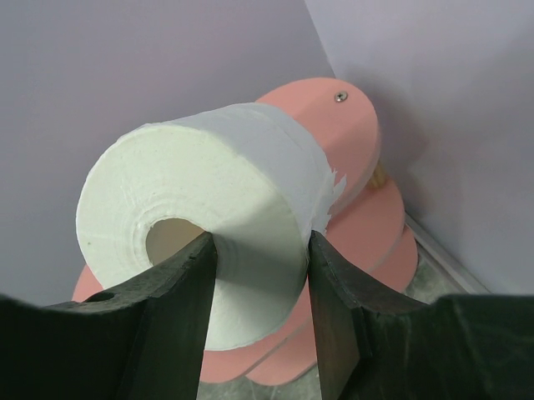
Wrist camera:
The estimated depth of the roll at x=236, y=172 from the camera is five inches.
